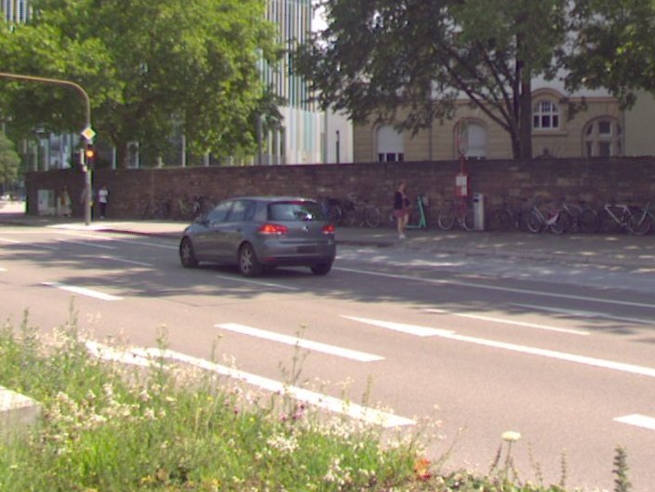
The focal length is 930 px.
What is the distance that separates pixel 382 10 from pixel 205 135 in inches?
1131

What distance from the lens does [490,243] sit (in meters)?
25.4

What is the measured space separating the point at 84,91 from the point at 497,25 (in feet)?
82.5

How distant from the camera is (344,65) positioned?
29479mm

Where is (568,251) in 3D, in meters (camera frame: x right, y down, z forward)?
(5.79, 0.14, 22.00)

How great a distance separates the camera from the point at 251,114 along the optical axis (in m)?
51.9

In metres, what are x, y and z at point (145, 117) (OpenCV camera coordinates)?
(-9.81, -6.85, 51.62)

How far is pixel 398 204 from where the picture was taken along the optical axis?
27.3 m

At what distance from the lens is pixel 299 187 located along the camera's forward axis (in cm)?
3595

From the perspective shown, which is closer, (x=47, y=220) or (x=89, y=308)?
(x=89, y=308)

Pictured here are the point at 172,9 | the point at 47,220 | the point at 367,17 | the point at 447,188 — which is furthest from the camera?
the point at 47,220

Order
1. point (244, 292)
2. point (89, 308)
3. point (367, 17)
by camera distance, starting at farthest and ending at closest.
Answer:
point (367, 17), point (244, 292), point (89, 308)

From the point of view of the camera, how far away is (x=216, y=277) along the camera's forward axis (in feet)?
61.0

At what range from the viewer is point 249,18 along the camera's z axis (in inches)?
1853

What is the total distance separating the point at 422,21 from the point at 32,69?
2250cm

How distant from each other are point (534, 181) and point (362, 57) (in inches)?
265

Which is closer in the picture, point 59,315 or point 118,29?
point 59,315

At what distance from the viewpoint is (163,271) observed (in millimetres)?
19925

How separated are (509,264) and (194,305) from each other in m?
10.0

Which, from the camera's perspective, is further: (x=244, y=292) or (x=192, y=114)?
(x=192, y=114)

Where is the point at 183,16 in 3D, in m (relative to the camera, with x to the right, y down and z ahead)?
(-6.91, -10.82, 45.38)

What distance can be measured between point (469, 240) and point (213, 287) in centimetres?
1211

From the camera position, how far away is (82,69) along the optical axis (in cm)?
4097
